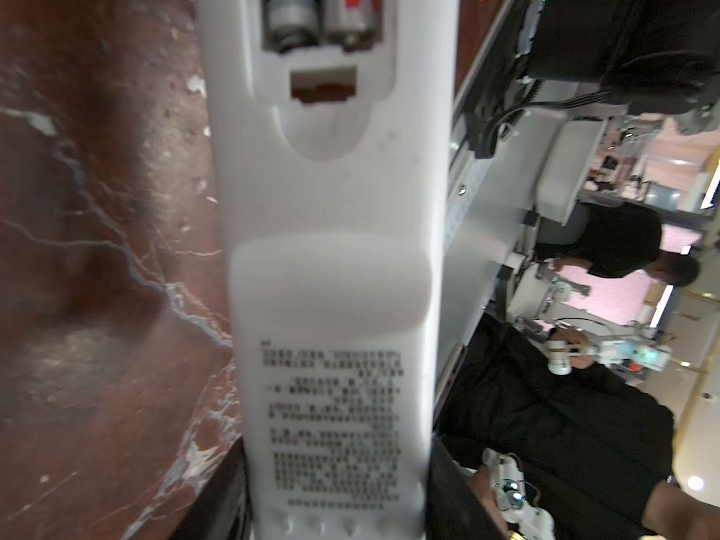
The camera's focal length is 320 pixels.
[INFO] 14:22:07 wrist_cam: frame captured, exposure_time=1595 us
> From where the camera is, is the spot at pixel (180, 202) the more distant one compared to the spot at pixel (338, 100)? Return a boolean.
True
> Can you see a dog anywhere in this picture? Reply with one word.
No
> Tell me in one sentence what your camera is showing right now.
A white remote-style device with an open battery compartment and printed text on its back is close to the camera, above a reddish-brown marbled surface, with people and equipment in the room behind.
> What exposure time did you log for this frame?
1595 us
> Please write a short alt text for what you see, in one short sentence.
The back of a white remote control with its battery cover off, held over a marbled surface.
